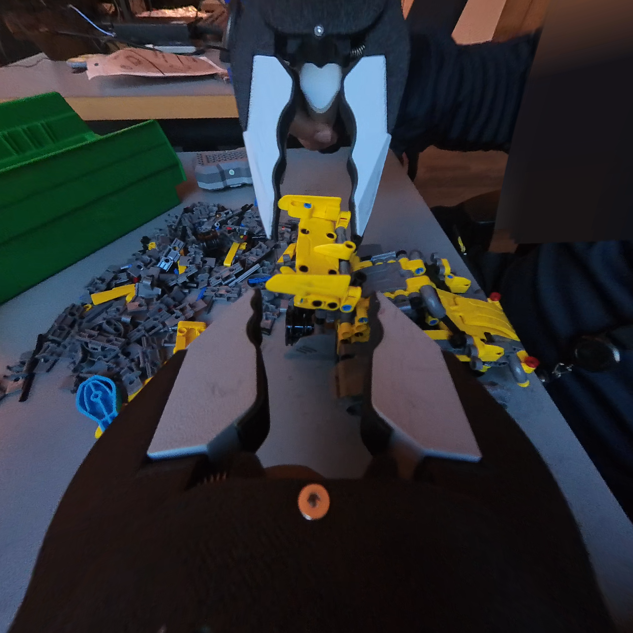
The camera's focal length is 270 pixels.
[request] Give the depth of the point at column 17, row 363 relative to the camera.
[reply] That's 21.9 centimetres.
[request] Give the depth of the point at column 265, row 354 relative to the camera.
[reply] That's 23.4 centimetres.
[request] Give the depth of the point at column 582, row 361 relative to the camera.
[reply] That's 23.3 centimetres.
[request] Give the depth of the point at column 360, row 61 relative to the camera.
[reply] That's 15.1 centimetres.
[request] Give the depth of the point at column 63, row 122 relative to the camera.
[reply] That's 38.0 centimetres.
